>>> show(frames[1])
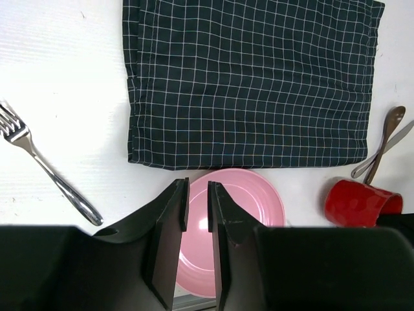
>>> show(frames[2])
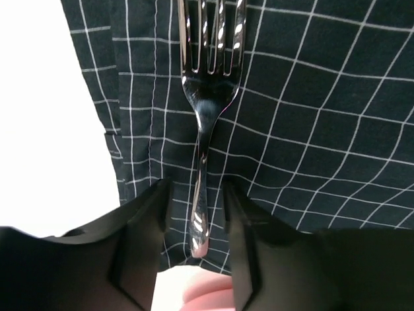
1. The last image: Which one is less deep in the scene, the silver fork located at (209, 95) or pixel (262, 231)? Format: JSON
{"estimate": "pixel (262, 231)"}
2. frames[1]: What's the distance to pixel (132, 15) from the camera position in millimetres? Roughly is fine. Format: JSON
{"estimate_mm": 308}
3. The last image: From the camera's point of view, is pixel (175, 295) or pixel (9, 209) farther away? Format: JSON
{"estimate": "pixel (175, 295)"}
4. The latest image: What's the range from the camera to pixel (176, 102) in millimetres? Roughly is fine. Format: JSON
{"estimate_mm": 119}
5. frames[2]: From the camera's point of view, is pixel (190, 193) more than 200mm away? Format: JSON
{"estimate": false}
